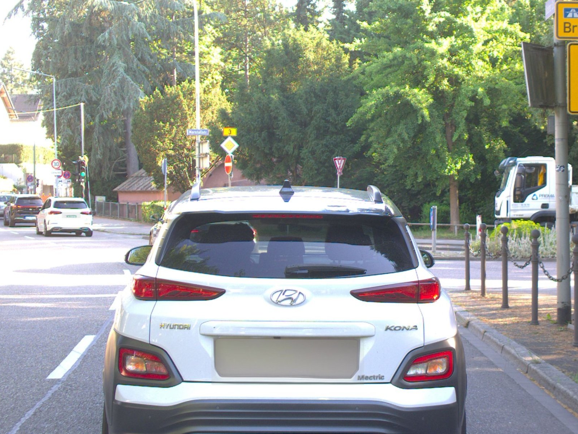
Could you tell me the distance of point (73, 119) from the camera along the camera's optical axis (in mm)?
74929

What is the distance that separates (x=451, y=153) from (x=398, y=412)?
44176 mm

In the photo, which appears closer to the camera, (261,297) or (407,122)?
(261,297)

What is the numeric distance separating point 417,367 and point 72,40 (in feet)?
243

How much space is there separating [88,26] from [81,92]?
14.8ft

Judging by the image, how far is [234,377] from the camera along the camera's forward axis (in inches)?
212

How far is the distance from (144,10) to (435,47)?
29.1 meters

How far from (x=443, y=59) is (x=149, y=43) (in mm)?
34001

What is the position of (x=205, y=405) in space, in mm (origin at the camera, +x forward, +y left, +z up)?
(5452, 367, -821)

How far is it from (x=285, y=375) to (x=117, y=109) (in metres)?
69.8

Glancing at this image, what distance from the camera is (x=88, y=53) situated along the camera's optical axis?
7751 cm

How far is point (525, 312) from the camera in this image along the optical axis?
50.2ft

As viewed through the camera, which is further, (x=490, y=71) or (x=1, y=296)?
(x=490, y=71)

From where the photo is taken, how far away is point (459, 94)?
162 ft

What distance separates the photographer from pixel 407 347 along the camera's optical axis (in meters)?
5.54

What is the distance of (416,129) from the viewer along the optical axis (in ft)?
159

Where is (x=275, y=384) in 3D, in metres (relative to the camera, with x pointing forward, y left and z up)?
(5.47, 0.06, -0.74)

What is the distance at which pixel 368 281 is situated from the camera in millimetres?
5589

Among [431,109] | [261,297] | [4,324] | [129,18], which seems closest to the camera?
[261,297]

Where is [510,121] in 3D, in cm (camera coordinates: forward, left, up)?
(4822, -865, 369)

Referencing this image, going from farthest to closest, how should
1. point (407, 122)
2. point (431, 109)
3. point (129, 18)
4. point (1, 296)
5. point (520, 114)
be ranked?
point (129, 18), point (520, 114), point (407, 122), point (431, 109), point (1, 296)

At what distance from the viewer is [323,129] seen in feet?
167

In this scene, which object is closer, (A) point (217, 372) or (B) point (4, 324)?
(A) point (217, 372)
